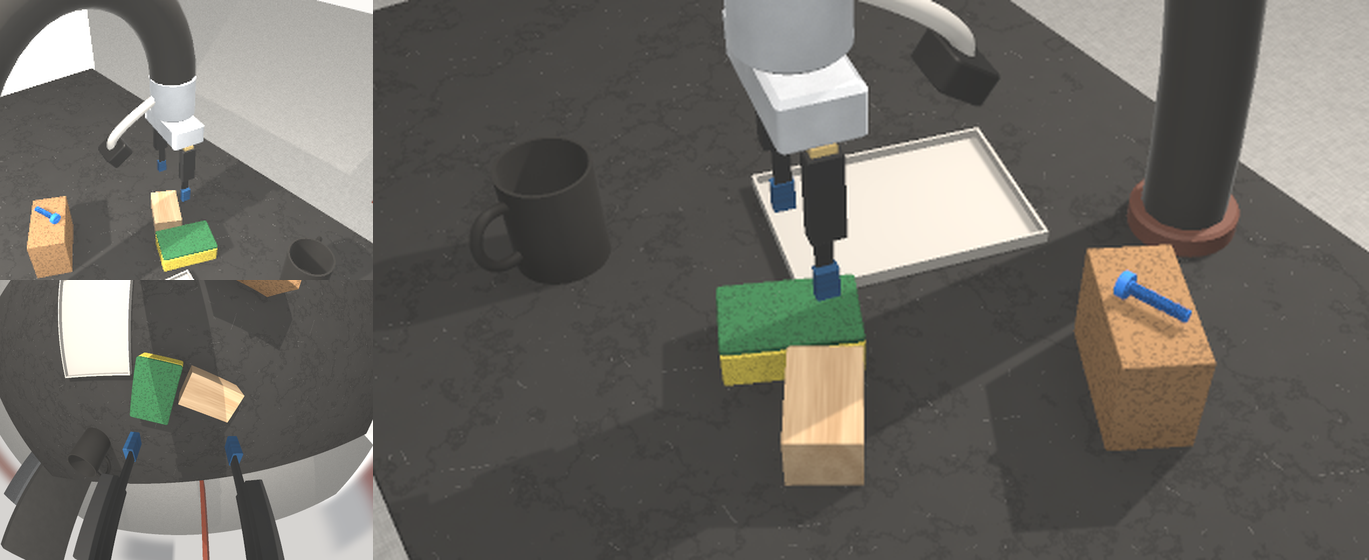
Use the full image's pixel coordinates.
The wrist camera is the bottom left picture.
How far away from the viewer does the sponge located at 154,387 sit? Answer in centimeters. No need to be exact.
22

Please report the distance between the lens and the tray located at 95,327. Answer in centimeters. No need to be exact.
19

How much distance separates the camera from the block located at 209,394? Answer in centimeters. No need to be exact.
22

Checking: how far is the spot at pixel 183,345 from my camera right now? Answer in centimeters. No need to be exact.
22

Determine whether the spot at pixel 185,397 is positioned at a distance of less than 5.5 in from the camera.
No.

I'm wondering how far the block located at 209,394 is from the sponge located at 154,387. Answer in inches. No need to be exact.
3

